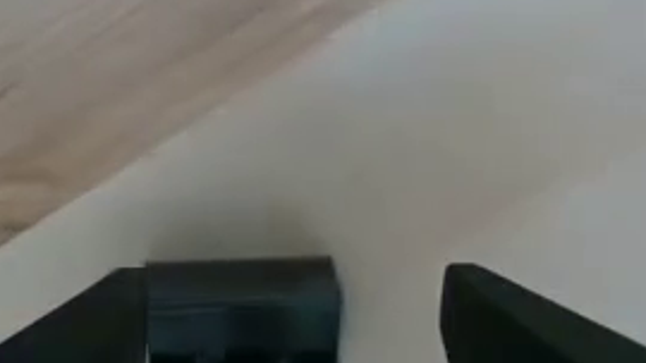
The estimated depth of point (96, 244) from the camera is 5 inches.
Going straight from point (462, 103) to point (417, 361) covers 2 inches.
Point (568, 244) has a depth from the camera of 6 inches.
Point (187, 122) lies at roughly 5 inches from the camera.
The estimated depth of point (446, 89) from the camera is 5 inches.
Between point (568, 244) and point (96, 244), the distance is 3 inches.
Along the camera's viewing axis, point (417, 361) is 6 inches out.
